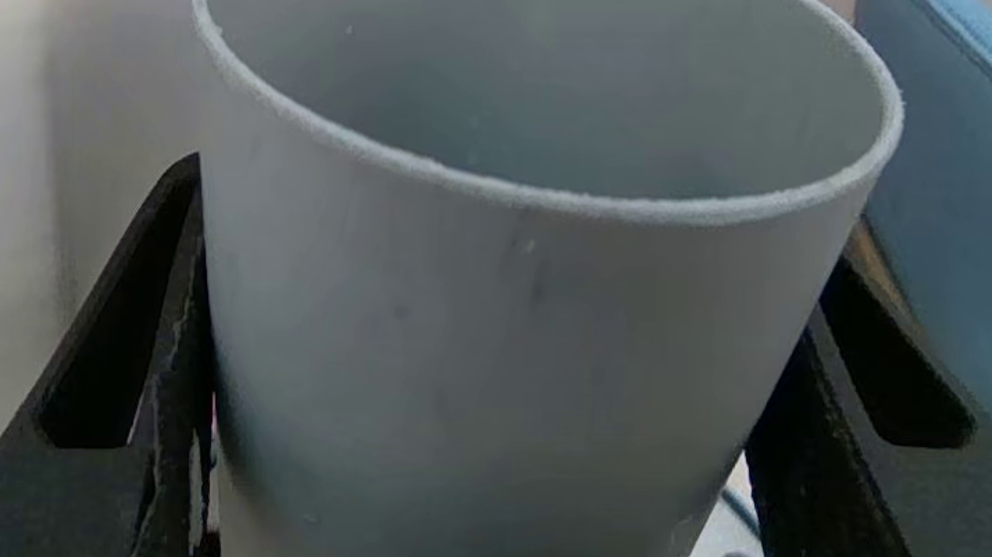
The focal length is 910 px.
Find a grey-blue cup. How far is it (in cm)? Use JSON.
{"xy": [553, 124], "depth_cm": 14.5}
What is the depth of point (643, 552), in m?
0.098
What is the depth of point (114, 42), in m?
0.116
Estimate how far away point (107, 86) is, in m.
0.118
